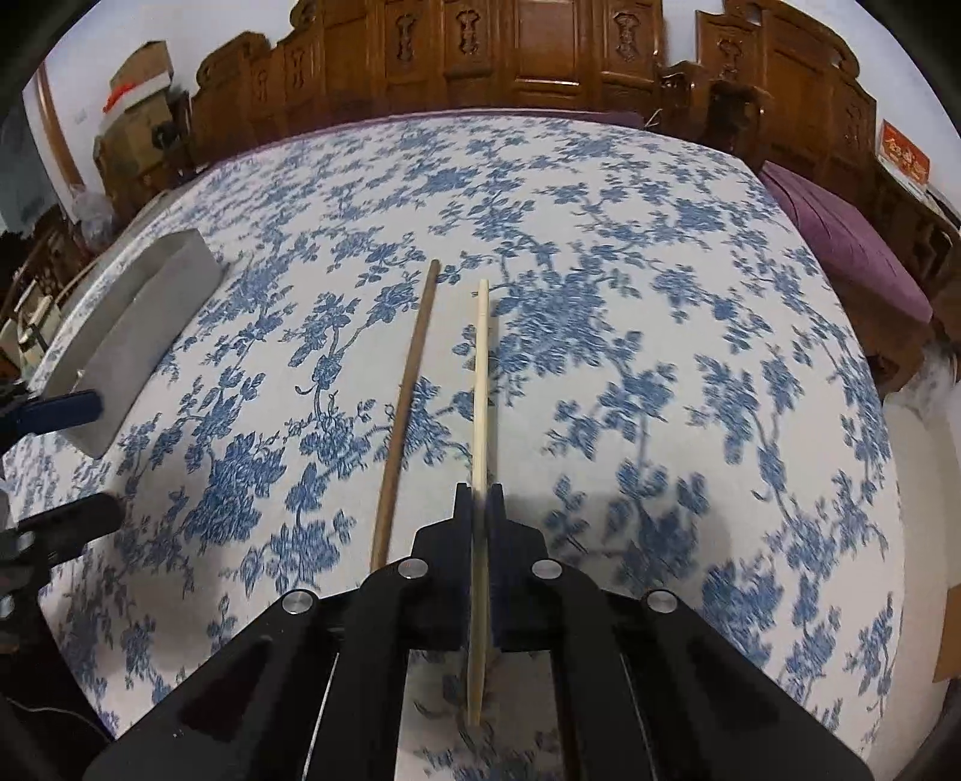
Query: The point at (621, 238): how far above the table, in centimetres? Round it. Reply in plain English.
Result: It's 0 cm up.
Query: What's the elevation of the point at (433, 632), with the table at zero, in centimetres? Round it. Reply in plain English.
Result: Its height is 6 cm.
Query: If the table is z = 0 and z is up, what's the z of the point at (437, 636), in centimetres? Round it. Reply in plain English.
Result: Its height is 6 cm.
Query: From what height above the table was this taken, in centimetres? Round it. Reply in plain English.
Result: It's 14 cm up.
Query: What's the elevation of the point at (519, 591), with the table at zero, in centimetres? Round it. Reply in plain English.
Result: It's 5 cm up.
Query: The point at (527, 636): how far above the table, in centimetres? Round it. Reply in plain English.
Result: It's 6 cm up.
